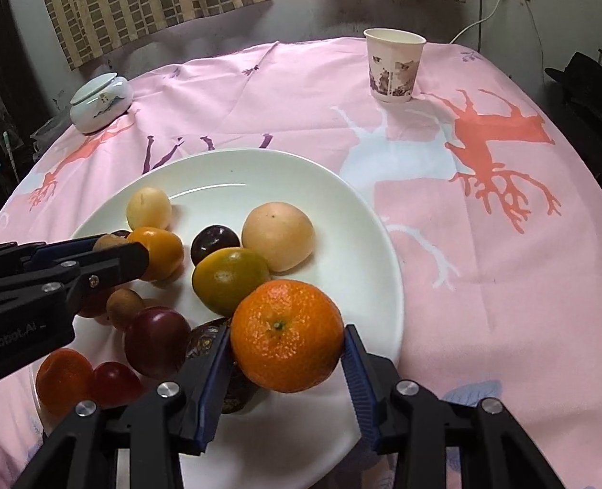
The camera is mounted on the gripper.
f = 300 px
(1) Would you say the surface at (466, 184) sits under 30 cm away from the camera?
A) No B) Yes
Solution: B
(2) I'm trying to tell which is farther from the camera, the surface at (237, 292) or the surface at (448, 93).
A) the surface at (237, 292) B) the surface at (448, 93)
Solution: B
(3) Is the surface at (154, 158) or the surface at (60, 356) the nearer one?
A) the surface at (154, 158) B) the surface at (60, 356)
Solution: B
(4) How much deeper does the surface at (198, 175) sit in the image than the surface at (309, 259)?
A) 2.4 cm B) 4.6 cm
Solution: B
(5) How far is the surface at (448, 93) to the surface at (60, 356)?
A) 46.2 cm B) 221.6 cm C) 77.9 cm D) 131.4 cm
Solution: A
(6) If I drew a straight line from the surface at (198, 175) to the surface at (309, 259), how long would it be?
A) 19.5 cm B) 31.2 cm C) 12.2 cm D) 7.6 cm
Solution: C
